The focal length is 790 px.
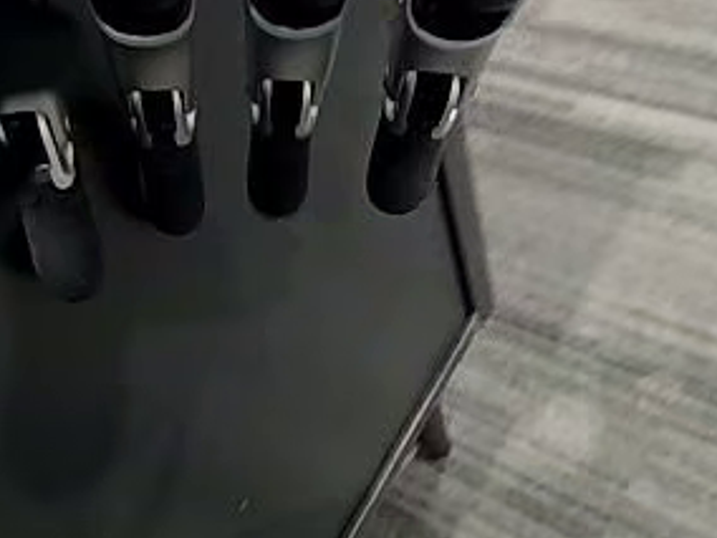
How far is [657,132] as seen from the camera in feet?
2.582

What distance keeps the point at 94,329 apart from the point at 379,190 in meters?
0.075

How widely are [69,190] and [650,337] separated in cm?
61.7

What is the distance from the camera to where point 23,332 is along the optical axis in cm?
16.5

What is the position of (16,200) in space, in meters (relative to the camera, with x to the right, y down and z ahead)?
(-0.029, -0.006, 0.065)

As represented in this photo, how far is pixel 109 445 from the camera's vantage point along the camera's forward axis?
20.7 centimetres

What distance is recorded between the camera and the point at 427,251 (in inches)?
14.11

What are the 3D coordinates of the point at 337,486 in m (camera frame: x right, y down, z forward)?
(-0.010, 0.104, 0.376)

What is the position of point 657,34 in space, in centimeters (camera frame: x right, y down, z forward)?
(26.7, -21.1, 83.9)

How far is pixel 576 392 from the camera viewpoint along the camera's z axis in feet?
2.230

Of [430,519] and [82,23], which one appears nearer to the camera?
[82,23]

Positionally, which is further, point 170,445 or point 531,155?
point 531,155

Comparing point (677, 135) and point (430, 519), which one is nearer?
point (430, 519)

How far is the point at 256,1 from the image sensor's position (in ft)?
0.395

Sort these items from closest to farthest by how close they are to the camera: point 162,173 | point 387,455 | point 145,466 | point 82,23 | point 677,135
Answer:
point 82,23, point 162,173, point 145,466, point 387,455, point 677,135

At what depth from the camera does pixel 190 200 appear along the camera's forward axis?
182 millimetres

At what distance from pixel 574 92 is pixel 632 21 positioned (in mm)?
88

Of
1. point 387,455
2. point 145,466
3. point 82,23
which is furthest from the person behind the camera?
point 387,455

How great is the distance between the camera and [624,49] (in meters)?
0.840

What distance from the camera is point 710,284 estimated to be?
27.75 inches

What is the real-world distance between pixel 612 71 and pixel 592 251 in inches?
7.54

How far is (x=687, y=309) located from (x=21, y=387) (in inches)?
24.58

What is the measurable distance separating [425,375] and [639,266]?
36.7cm
